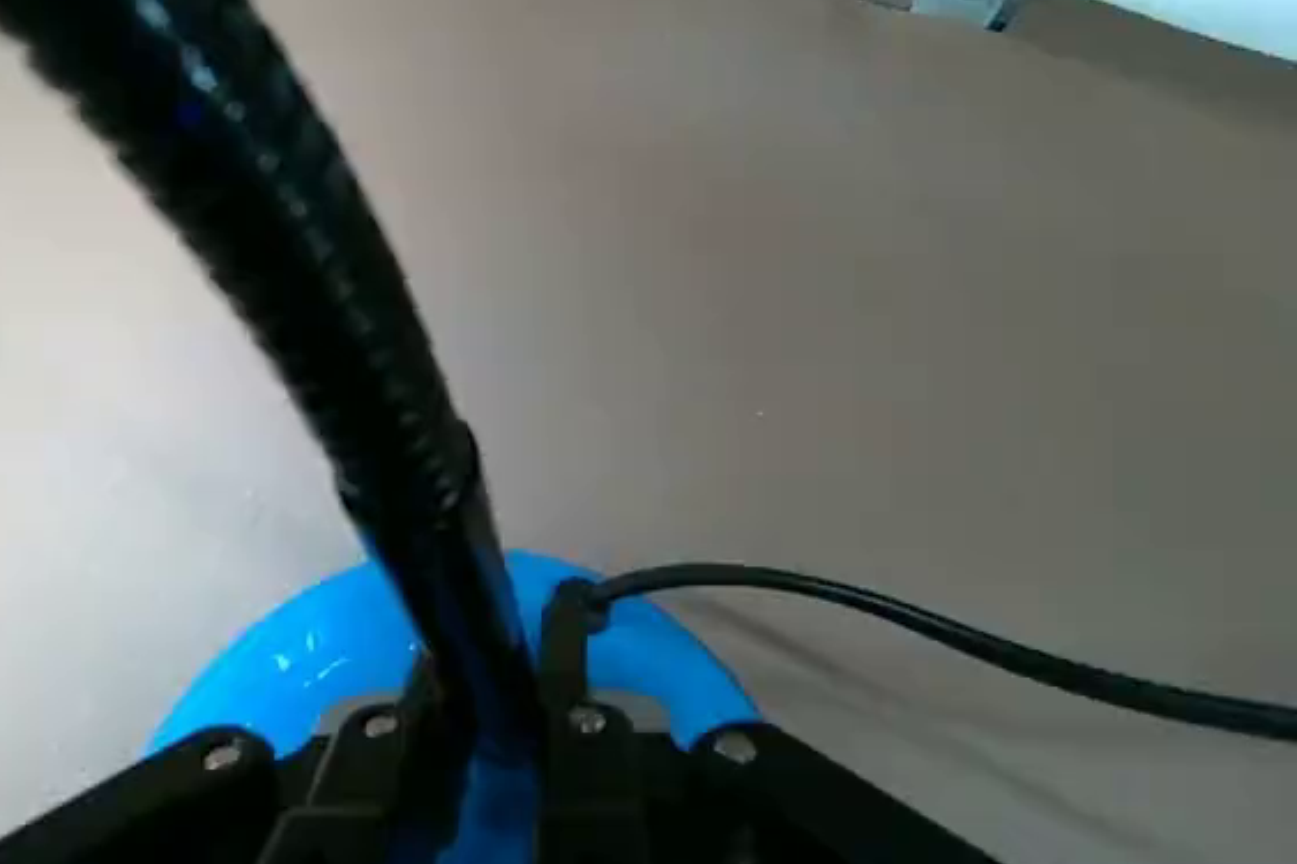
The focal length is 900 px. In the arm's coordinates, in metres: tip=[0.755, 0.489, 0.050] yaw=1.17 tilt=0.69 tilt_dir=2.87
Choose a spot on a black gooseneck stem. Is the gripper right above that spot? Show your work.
Black gooseneck stem: at (319, 259)
Where the gripper would land: (513, 643)
Error right in the image ≈ 0.008 m (measured in the arm's xy plane; from this camera angle, the point appears left of the landing spot)
Error up in the image ≈ -0.005 m (measured in the arm's xy plane; from this camera angle, the point appears above the landing spot)
Image right, in the arm's axes = (cos(yaw), sin(yaw)) = (cos(1.17), sin(1.17)) = (0.390, 0.921)
Image up, in the arm's axes = (-sin(yaw), cos(yaw)) = (-0.921, 0.390)
Move = error right × image right + error up × image up = 0.008 × (0.390, 0.921) + (-0.005) × (-0.921, 0.390) = (0.008, 0.005) m
Target = tip + move = (0.755, 0.489) + (0.008, 0.005) = (0.763, 0.494) m
Distance to move = √(0.008² + 0.005²) = 0.009 m
Lined up (within 0.02 m)? 0.009 < 0.02, so yes
